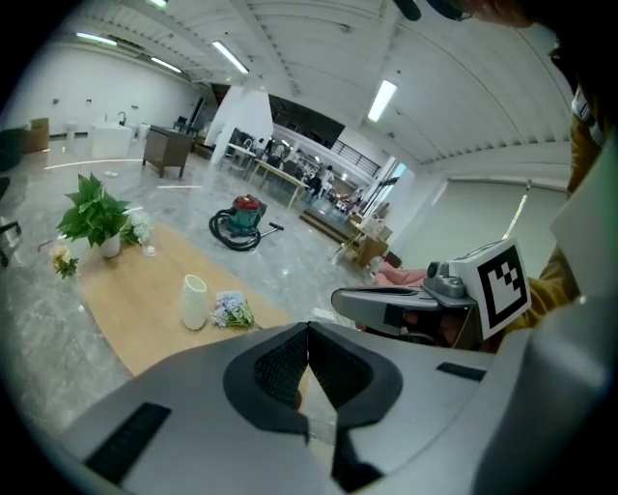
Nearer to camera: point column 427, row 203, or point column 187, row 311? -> Point column 187, row 311.
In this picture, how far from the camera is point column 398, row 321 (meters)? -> 0.1m.
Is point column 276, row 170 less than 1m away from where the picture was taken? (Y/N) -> N.
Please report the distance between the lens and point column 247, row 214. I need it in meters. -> 1.5m.
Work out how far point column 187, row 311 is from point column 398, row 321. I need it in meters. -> 0.4m.
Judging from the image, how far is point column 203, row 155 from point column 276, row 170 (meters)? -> 3.1m.
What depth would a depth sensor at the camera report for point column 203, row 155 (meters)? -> 3.8m.
